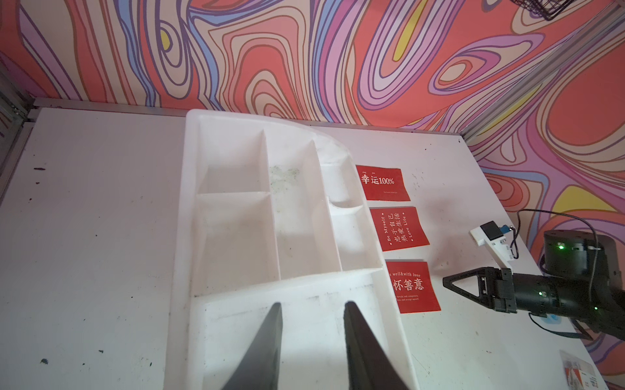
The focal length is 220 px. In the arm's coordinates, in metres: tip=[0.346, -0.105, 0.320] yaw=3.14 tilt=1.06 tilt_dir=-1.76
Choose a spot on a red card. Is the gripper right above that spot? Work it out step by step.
Red card: pixel (409, 274)
Where the gripper would land: (252, 331)
Offset right in the image ≈ 0.317 m
Offset up in the image ≈ 0.100 m
Image right, in the arm's axes = (cos(yaw), sin(yaw)) = (cos(3.14), sin(3.14)) = (-1.000, 0.002)
Image up, in the arm's axes = (-sin(yaw), cos(yaw)) = (-0.002, -1.000)
Move = offset right · image right + offset up · image up = 0.317 · (-1.000, 0.002) + 0.100 · (-0.002, -1.000) = (-0.317, -0.099) m
New position = tip + move = (0.346, -0.105) + (-0.317, -0.099) = (0.029, -0.204) m
Length of the move = √((-0.317)² + (-0.099)²) = 0.332 m
Lined up (within 0.02 m)? 0.332 ≥ 0.02, so no
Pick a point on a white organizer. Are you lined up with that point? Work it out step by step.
White organizer: pixel (304, 210)
Where the gripper would land: (252, 331)
Offset right in the image ≈ 0.021 m
Offset up in the image ≈ 0.098 m
Image right, in the arm's axes = (cos(yaw), sin(yaw)) = (cos(3.14), sin(3.14)) = (-1.000, 0.002)
Image up, in the arm's axes = (-sin(yaw), cos(yaw)) = (-0.002, -1.000)
Move = offset right · image right + offset up · image up = 0.021 · (-1.000, 0.002) + 0.098 · (-0.002, -1.000) = (-0.021, -0.098) m
New position = tip + move = (0.346, -0.105) + (-0.021, -0.098) = (0.325, -0.203) m
Length of the move = √((-0.021)² + (-0.098)²) = 0.100 m
Lined up (within 0.02 m)? 0.100 ≥ 0.02, so no
